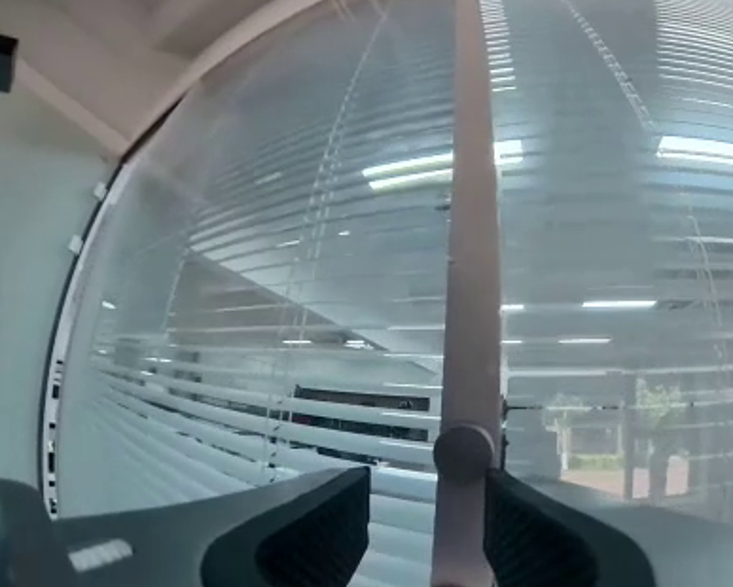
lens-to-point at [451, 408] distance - 13.7 cm.
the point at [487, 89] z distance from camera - 21.8 cm.
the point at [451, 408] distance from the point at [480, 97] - 25.4 cm.
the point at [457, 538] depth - 10.7 cm.
